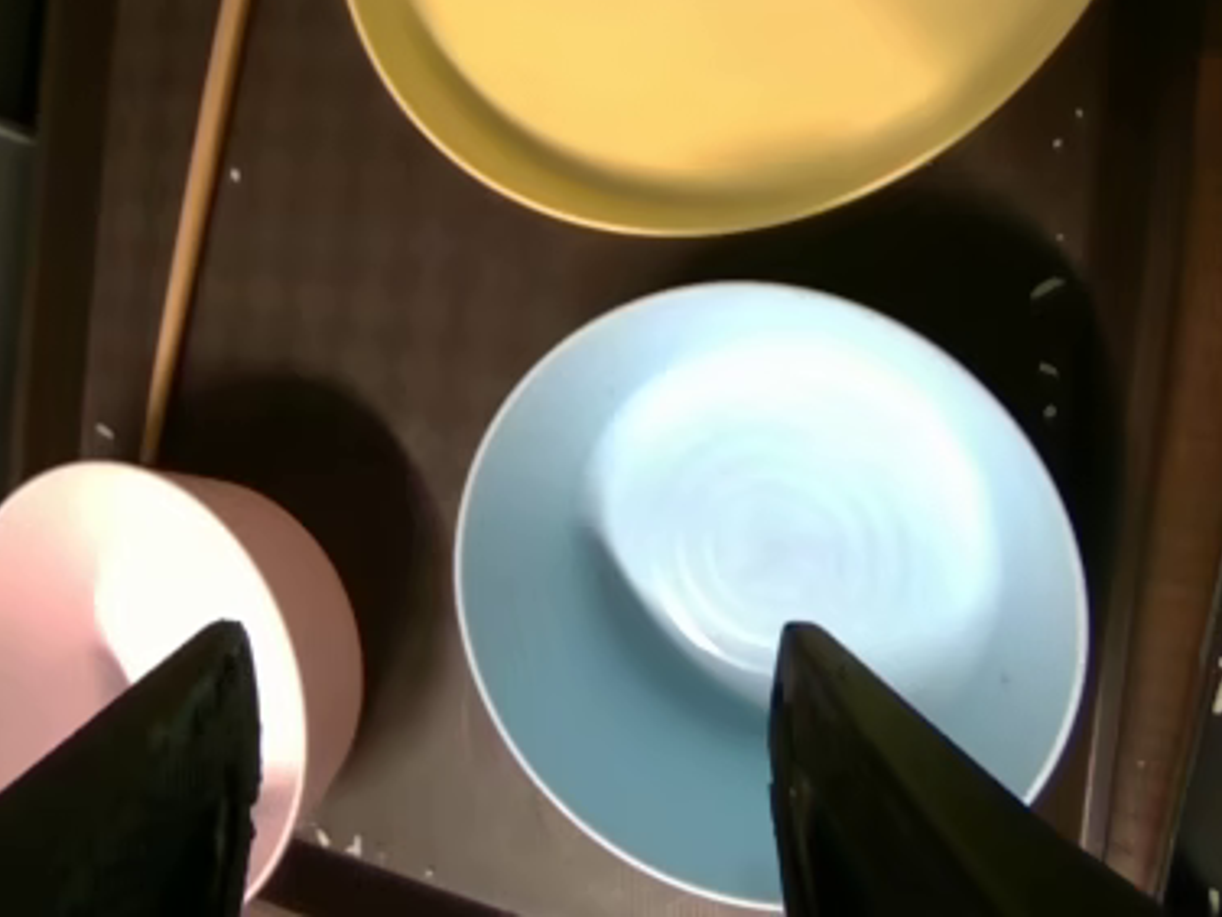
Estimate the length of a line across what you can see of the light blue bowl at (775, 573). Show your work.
Actual span ≈ 11.9 cm
Edge pixels: (483, 697), (1043, 461)
Span in the image = √((1043 - 483)² + (697 - 461)²) = 608 px
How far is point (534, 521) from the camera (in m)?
0.238
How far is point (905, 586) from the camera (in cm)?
22.9
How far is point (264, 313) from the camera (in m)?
0.301
